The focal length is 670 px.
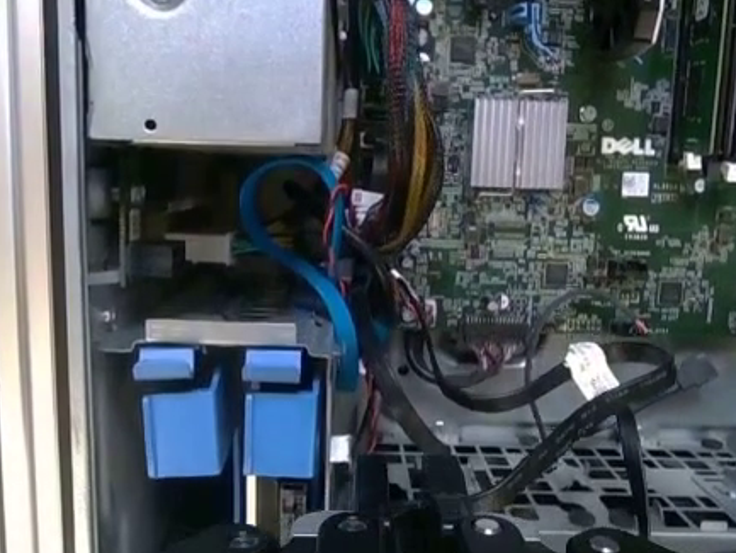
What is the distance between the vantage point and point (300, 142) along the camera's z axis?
17.7 centimetres

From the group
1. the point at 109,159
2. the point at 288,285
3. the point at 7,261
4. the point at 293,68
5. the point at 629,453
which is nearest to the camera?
the point at 293,68

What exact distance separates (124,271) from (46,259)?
0.569 feet

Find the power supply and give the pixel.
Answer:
(203, 43)

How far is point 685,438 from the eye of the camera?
35.9 cm

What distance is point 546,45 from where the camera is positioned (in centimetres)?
31.3

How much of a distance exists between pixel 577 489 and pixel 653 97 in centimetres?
18.5

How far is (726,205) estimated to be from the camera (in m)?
0.329

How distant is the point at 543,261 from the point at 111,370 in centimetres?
21.0

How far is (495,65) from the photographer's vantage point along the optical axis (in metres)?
0.315

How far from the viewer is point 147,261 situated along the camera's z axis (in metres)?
0.206

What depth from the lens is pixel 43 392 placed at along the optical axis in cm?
35.9

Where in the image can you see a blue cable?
(250,205)

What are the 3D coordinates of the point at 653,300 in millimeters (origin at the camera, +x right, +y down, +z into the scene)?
(142, 12, 336)

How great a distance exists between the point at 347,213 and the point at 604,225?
145mm

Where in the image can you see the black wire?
(539, 455)

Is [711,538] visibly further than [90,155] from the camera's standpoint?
Yes

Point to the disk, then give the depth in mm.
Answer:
[182, 419], 198 mm

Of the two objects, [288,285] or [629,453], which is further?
[629,453]

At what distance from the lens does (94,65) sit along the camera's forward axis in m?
0.172

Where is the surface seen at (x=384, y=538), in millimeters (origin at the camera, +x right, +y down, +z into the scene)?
(3, 43, 111)
